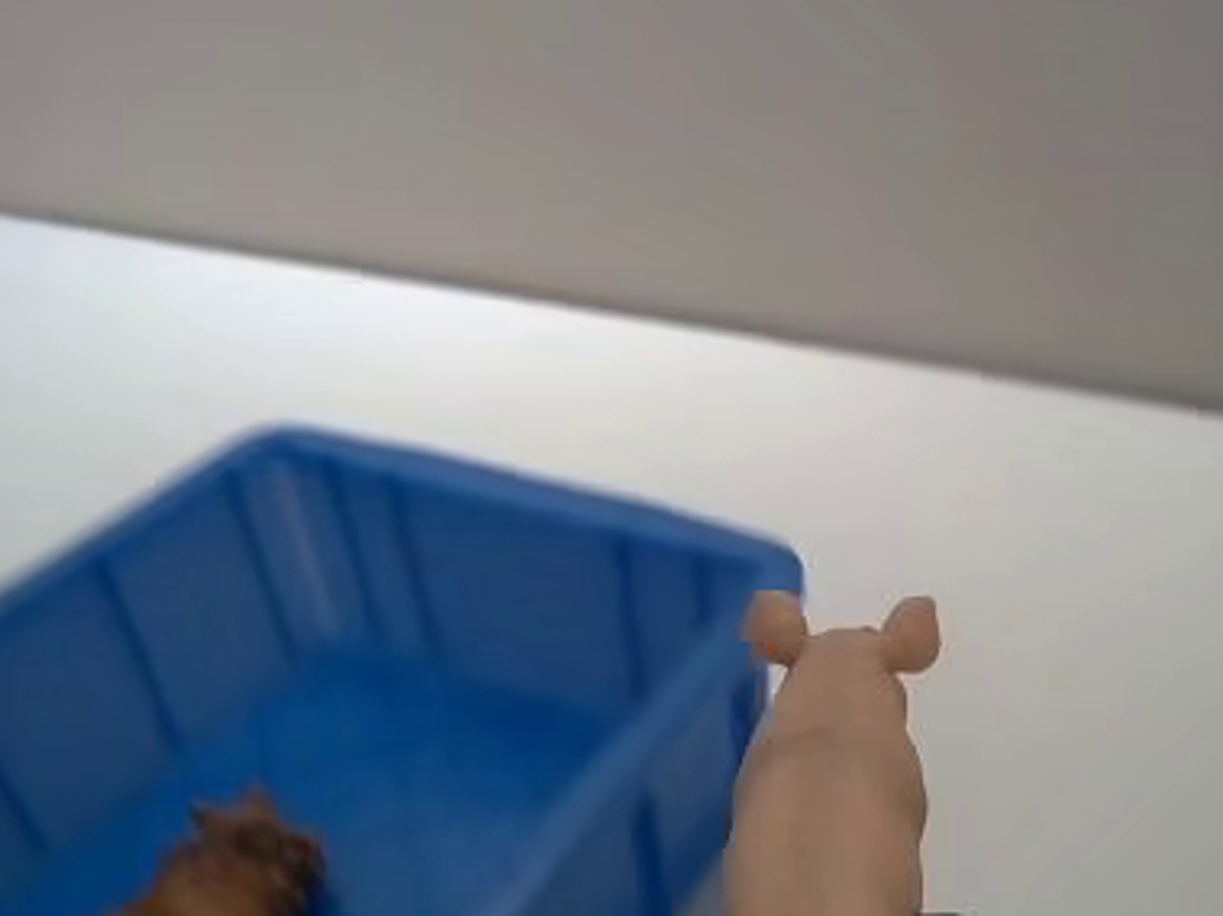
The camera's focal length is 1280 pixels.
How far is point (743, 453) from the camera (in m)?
0.496
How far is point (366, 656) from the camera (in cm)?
39.6
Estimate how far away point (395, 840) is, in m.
0.337
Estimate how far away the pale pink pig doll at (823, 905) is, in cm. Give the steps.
Actual size ≈ 2.7 cm
Endpoints: (723, 901), (922, 910)
Size in pixels = sqrt((922 - 723)^2 + (910 - 901)^2) = 199 px
Distance from the camera = focal length * actual size / size in pixels = 1280 * 2.7 / 199 = 17.4 cm
